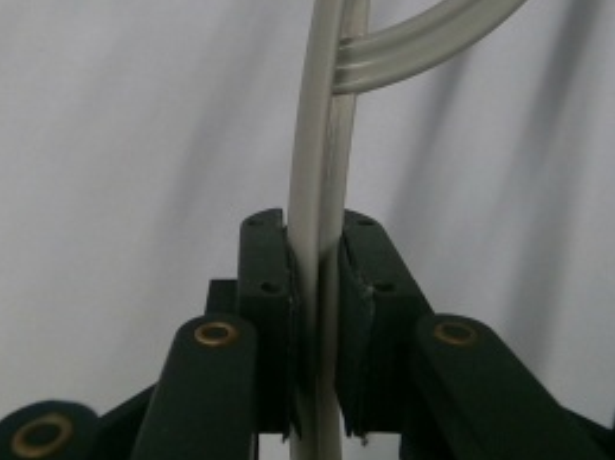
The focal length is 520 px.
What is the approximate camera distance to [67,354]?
0.557 ft

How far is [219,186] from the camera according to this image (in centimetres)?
17.8

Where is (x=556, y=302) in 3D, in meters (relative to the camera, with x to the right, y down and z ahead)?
(0.069, 0.020, 0.152)

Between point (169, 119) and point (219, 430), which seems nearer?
point (219, 430)

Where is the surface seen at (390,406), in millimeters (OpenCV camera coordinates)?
(12, 27, 81)

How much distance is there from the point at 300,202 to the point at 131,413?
0.146 feet

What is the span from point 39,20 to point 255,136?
0.388 ft

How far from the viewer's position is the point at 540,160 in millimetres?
163

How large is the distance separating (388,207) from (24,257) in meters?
0.132

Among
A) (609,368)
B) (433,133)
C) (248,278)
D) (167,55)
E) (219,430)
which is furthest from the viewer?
(167,55)

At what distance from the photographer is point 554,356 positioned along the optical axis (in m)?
0.149

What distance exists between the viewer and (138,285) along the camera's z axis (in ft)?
0.566

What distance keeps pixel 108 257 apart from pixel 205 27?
9.6cm

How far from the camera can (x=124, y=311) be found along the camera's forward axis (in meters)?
0.171

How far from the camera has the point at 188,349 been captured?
0.069 m

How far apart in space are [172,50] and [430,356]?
6.63 inches

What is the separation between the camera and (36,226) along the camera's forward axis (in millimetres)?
185

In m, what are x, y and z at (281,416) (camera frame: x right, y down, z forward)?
(-0.004, 0.029, 0.081)

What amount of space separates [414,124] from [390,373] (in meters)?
0.111

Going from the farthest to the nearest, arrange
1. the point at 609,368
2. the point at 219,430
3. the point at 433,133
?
the point at 433,133 > the point at 609,368 > the point at 219,430

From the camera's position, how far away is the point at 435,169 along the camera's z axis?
0.549 feet

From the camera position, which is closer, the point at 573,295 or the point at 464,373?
the point at 464,373
